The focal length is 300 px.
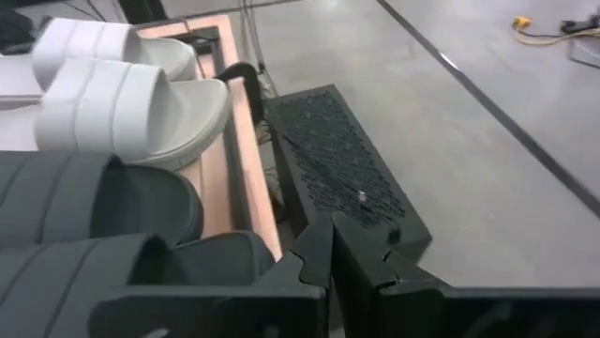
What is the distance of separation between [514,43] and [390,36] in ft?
3.079

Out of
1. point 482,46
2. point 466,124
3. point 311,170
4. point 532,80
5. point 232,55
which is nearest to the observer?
point 232,55

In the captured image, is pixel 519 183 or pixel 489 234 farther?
pixel 519 183

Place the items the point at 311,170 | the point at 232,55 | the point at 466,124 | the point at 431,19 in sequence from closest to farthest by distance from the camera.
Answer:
the point at 232,55 → the point at 311,170 → the point at 466,124 → the point at 431,19

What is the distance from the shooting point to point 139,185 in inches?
8.53

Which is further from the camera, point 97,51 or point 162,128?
point 97,51

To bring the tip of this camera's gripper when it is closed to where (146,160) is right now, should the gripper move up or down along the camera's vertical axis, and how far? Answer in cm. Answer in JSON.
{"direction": "up", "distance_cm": 2.7}

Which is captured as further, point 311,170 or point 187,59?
point 311,170

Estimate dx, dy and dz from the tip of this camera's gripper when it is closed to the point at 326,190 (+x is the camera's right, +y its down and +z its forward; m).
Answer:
(0.058, 0.034, 0.705)

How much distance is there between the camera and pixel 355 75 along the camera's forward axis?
2.131 metres

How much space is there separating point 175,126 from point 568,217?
1747 mm

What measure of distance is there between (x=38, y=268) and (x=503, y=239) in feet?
5.158

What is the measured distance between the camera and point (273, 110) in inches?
40.75

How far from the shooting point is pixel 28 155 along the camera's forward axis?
0.630 ft

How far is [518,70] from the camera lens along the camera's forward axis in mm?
2095

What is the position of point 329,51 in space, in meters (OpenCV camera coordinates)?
(0.222, -0.924, 2.352)

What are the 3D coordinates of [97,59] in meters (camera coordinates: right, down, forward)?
(-0.171, -0.093, 0.253)

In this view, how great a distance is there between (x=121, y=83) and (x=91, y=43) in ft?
0.276

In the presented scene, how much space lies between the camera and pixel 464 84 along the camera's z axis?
2.035 m

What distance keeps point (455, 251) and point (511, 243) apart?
250 millimetres

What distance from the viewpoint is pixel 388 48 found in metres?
2.348

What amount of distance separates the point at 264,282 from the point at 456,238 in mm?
1473

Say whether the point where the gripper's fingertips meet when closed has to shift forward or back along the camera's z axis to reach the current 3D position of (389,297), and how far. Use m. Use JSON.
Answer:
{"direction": "back", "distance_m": 0.056}

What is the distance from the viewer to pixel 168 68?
30.7 centimetres

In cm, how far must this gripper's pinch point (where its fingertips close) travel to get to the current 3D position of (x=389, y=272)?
4.7

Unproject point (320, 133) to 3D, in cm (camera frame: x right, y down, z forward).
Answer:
(6.1, -11.5, 96.0)

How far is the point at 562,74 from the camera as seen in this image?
6.706 ft
